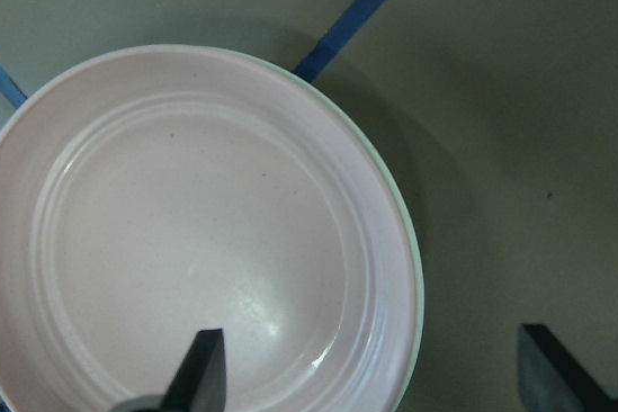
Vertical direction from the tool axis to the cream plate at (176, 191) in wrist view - Up
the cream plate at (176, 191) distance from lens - 24.7 centimetres
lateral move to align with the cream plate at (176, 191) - 8.5 centimetres to the left
